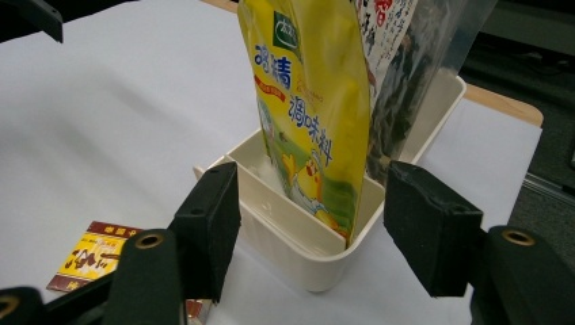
### closer one? the surface at (x=217, y=102) / the surface at (x=239, y=279)
Answer in a sentence.
The surface at (x=239, y=279) sits closer.

### depth from camera for the pouch at (x=308, y=115)
Round it. Answer in a sentence.
The camera is 18 cm from the pouch at (x=308, y=115).

### Is it the surface at (x=195, y=60) or the surface at (x=95, y=22) that's closer to the camera? Tell me briefly.
Should be the surface at (x=195, y=60).

### Can you tell me which is farther away, the surface at (x=368, y=251) or the surface at (x=328, y=75)? Answer in a sentence.
The surface at (x=368, y=251) is more distant.

